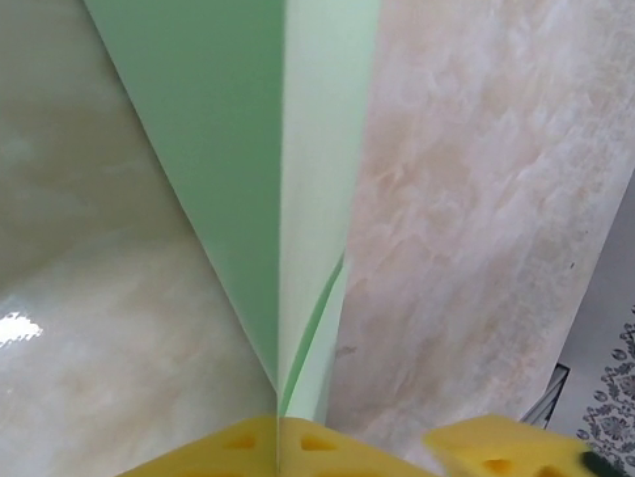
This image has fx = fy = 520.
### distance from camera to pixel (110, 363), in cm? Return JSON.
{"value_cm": 11.8}

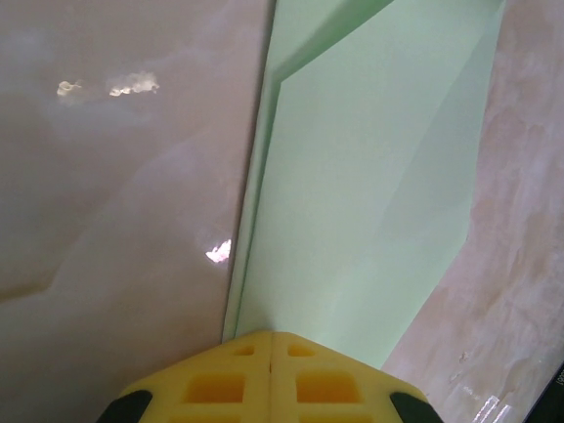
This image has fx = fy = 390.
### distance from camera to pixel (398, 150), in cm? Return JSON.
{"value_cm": 10.8}

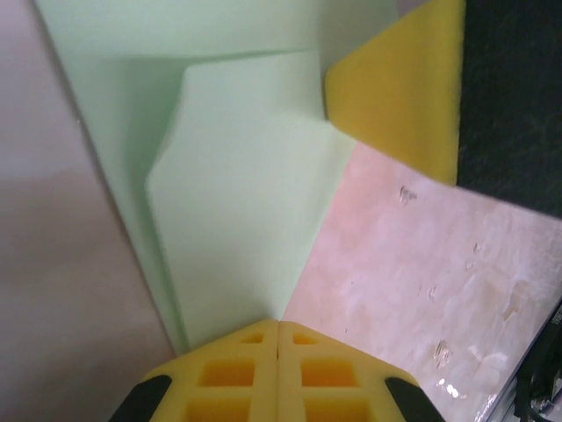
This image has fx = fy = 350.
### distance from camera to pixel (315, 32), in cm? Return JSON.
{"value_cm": 8.7}

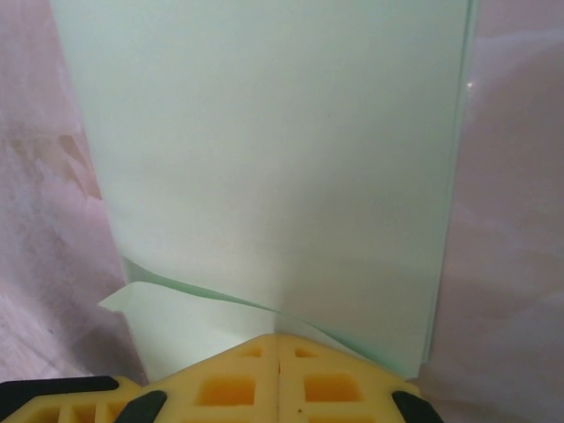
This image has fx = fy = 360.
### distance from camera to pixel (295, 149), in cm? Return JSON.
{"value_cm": 7.1}

